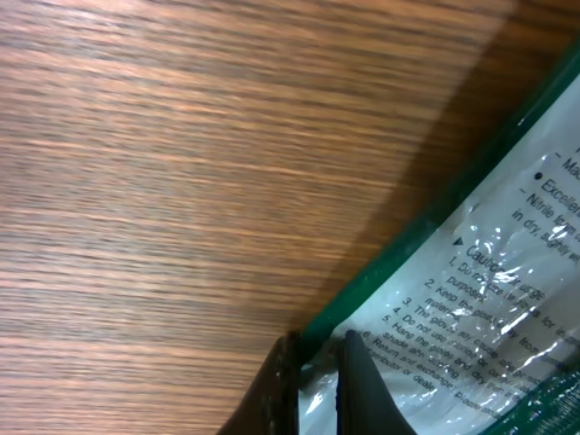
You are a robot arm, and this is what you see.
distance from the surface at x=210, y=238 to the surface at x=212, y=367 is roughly 3.7 centimetres
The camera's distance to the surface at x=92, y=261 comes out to 9.2 centimetres.
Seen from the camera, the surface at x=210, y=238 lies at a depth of 8.9 centimetres.
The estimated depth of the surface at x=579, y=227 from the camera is 8.0 centimetres.
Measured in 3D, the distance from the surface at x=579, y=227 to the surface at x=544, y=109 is 2.8 centimetres.
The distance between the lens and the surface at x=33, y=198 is 8.6 centimetres.
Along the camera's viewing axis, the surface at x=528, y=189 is 7.8 centimetres out.
